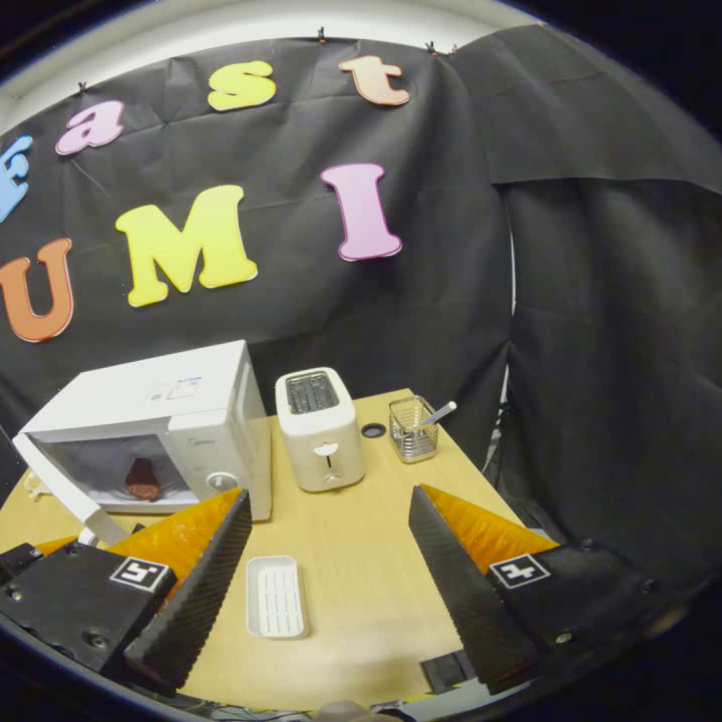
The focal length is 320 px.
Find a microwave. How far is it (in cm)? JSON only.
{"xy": [173, 402], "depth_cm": 40.1}
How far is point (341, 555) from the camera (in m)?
0.384
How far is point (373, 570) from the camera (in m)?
0.351
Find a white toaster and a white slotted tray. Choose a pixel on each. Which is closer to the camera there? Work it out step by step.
White toaster: pixel (321, 426), depth ≈ 45.1 cm
White slotted tray: pixel (277, 597), depth ≈ 31.2 cm
Compare the depths: 31.2 < 45.1
Answer: white slotted tray
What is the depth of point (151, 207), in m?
0.659
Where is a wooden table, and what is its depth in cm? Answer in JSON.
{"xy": [364, 562], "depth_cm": 36.7}
